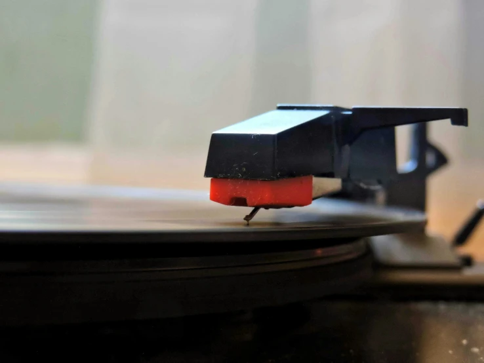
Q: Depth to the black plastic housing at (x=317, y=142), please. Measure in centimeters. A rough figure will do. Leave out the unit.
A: 15
